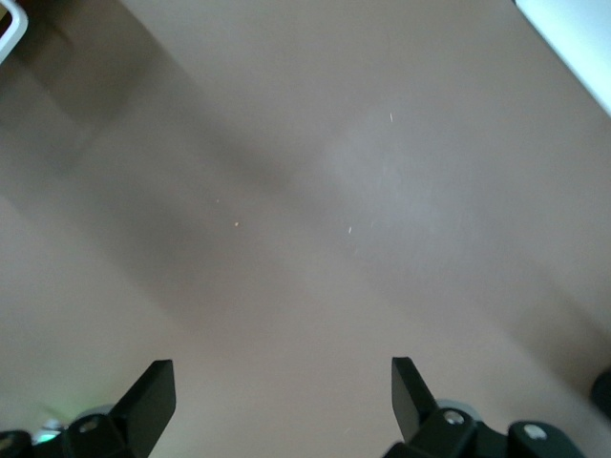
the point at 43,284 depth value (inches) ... 24
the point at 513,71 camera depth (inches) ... 19
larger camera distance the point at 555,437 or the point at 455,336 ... point at 455,336
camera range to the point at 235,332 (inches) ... 24
